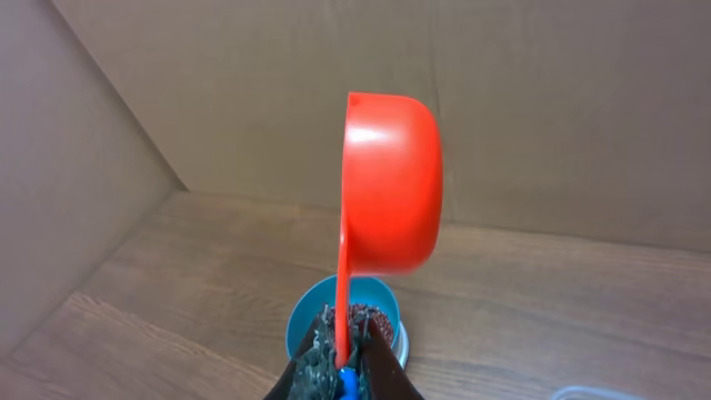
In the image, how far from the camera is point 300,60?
59.6cm

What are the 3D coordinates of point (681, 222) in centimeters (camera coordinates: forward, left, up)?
(51.9, -47.9, -3.5)

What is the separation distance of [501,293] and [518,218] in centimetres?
14.3

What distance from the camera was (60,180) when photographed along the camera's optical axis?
0.87 metres

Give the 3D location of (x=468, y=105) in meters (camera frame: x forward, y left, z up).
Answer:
(0.530, -0.170, 0.138)

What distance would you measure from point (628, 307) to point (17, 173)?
119.7 cm

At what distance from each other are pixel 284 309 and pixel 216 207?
455mm

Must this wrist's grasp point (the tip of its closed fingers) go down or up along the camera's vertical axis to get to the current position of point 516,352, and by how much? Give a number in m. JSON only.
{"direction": "down", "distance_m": 0.186}

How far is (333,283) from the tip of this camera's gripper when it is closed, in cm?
48.8

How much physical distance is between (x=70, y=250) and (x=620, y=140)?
1.18 metres

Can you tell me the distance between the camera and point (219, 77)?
702 millimetres

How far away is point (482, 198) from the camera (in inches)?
25.22

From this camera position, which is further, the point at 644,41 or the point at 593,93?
the point at 593,93

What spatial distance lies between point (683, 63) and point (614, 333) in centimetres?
34.9

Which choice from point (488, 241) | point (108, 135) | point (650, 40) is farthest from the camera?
point (108, 135)

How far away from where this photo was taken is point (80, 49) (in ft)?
2.81

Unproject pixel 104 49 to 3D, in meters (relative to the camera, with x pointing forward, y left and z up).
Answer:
(0.792, 0.550, 0.331)

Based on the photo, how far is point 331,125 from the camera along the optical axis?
2.197ft

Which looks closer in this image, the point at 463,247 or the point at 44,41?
the point at 463,247

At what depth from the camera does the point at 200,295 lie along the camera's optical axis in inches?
30.42

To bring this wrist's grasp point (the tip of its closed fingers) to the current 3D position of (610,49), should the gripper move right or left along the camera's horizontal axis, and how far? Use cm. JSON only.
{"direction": "right", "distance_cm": 29.6}

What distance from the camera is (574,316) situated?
525mm

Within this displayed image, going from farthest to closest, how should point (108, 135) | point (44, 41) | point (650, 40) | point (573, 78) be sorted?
point (108, 135) → point (44, 41) → point (573, 78) → point (650, 40)

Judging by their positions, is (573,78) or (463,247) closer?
(573,78)

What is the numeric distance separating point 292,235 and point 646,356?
2.122ft

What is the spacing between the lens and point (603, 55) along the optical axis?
16.37 inches

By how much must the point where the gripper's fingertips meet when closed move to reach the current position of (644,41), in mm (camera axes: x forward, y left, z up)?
(297, -321, 207)
